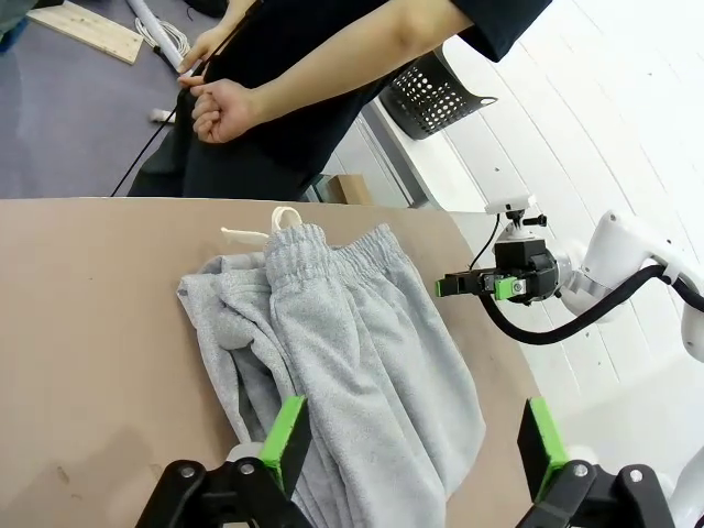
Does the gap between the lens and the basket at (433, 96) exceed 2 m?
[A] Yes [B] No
B
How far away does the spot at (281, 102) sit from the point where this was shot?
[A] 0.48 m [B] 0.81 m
A
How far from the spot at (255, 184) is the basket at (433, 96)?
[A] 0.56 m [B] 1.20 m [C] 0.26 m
A
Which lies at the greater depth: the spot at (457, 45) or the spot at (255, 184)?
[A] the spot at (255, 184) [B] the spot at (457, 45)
B
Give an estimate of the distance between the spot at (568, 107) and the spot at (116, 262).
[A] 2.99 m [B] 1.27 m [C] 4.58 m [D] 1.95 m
D
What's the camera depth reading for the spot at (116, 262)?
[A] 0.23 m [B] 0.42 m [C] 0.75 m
A
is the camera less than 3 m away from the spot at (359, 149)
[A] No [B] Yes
B
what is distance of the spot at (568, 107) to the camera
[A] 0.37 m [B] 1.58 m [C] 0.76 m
B
